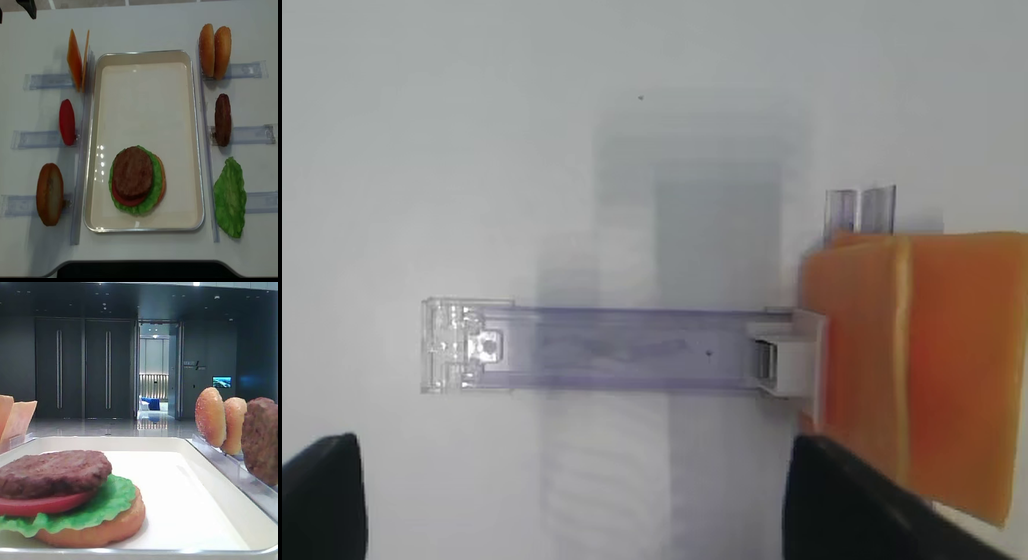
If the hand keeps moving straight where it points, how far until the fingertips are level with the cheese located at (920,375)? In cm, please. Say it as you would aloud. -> Eight centimetres.
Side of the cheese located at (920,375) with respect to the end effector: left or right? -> Right.
